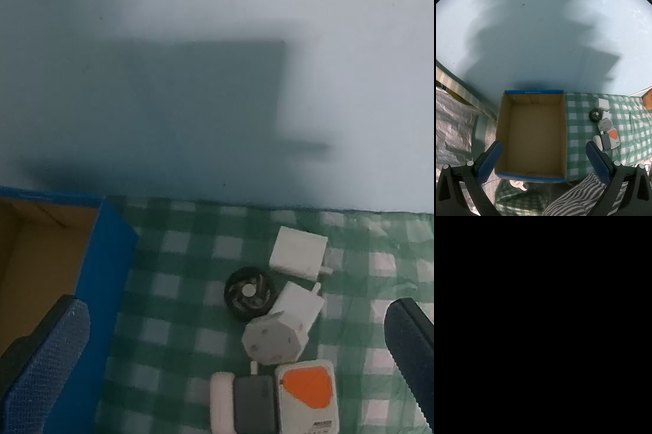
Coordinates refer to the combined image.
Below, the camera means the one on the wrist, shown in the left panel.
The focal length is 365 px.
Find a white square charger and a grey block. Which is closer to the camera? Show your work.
White square charger: at (298, 253), depth ≈ 40.3 cm
Grey block: at (253, 406), depth ≈ 31.9 cm
Compare the depths: 31.9 < 40.3
Answer: grey block
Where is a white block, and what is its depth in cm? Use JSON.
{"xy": [222, 405], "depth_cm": 32.5}
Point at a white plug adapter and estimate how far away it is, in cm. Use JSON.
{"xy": [277, 331], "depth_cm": 34.5}
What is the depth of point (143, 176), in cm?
45.0
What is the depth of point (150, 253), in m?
0.461
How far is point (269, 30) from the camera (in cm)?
24.3
